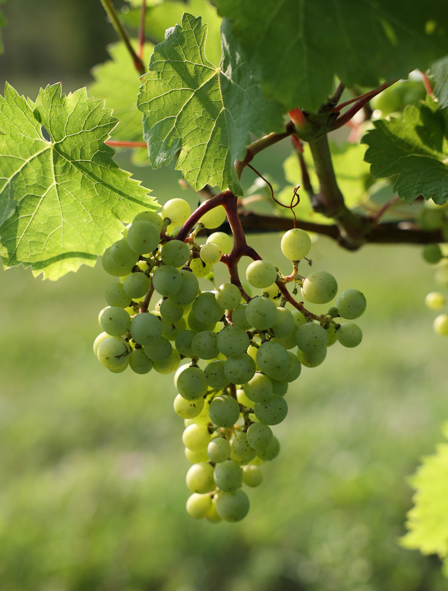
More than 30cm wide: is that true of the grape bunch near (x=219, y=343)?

nope

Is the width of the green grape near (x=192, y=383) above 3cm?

nope

